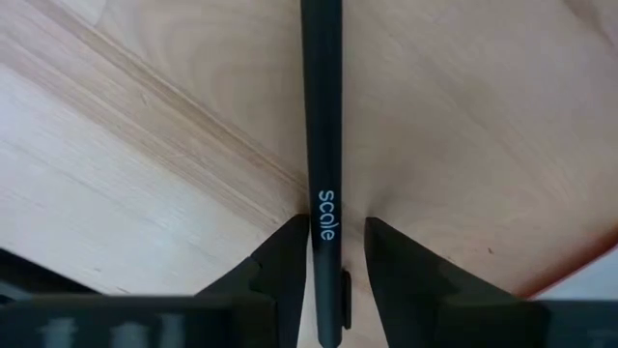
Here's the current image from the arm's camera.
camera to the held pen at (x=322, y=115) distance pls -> about 3.2 in
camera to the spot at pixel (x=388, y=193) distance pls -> about 4.0 in
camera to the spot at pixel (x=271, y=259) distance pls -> about 2.7 in
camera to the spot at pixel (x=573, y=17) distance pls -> about 3.0 in
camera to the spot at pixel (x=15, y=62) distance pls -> about 3.2 in
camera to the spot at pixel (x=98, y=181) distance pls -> about 3.9 in
